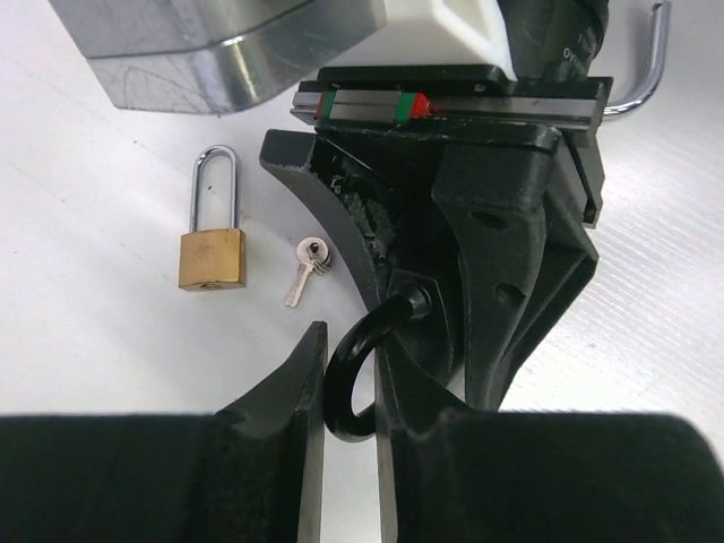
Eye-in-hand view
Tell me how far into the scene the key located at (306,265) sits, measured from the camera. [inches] 7.9
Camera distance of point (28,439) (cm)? 3.3
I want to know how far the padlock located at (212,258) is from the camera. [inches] 7.7
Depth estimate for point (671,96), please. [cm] 19.8
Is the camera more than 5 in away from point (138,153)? Yes.
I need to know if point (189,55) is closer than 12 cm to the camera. Yes.
